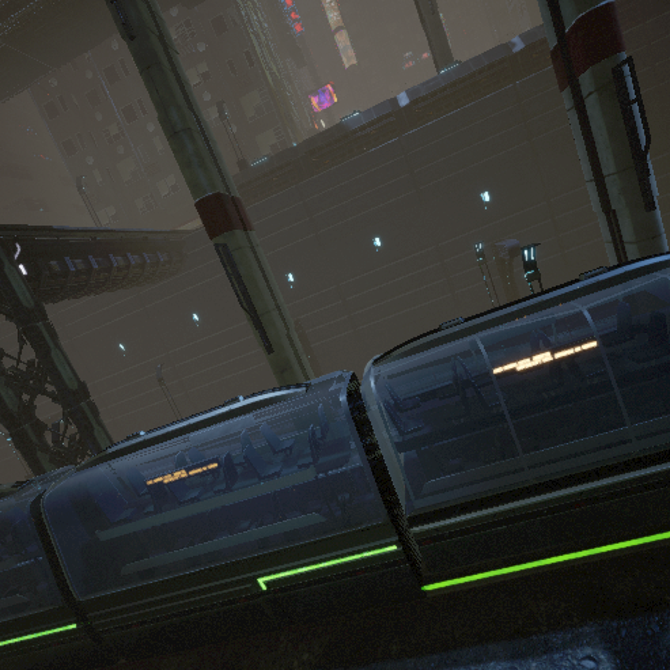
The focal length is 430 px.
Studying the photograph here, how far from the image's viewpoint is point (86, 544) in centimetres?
1081

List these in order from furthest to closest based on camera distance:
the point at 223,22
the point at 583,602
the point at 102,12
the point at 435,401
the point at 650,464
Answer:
the point at 223,22 > the point at 102,12 > the point at 435,401 > the point at 583,602 > the point at 650,464

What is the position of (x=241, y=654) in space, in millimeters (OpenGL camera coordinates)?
(-2429, -8277, -10850)

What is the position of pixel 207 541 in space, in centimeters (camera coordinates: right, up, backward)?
(-311, -503, -1031)

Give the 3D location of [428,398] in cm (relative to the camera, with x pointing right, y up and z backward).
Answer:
(227, -157, -1052)

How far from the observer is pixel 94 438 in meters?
14.8

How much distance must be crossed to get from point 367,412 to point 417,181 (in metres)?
17.3

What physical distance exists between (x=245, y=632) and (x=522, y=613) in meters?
6.31

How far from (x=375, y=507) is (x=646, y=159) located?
1046 centimetres

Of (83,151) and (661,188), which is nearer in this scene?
(661,188)

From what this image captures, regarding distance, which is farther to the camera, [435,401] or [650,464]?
[435,401]

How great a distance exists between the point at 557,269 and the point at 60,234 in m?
23.7

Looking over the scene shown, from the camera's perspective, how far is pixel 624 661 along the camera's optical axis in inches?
293

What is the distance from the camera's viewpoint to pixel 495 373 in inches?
311

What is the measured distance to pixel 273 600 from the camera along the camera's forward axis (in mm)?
9528

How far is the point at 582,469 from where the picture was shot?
7882 mm

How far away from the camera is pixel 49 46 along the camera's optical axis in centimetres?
2810

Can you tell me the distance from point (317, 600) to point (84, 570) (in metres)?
5.95

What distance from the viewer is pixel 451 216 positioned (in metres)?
24.2

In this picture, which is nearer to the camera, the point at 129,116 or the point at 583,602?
the point at 583,602

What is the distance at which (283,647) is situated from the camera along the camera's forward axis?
10550 millimetres

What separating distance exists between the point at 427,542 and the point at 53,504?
892 centimetres

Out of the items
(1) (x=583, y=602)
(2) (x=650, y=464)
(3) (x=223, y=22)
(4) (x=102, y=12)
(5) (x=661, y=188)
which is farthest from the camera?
(3) (x=223, y=22)
